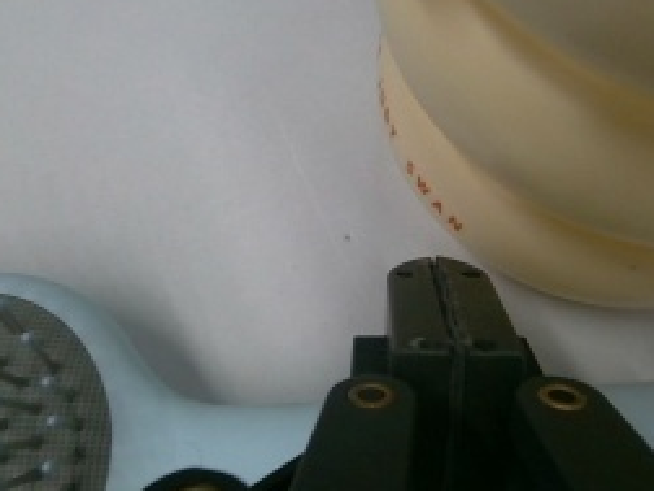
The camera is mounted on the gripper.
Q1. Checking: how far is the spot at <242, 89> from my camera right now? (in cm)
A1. Somewhere near 15.0 cm.

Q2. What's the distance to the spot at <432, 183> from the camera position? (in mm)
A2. About 109 mm from the camera.

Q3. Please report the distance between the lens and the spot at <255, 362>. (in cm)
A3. 12.5 cm, roughly.

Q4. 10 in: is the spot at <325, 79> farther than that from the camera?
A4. No

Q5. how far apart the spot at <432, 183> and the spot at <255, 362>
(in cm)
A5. Close to 5.5 cm.

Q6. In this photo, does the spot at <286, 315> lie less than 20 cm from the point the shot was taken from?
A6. Yes

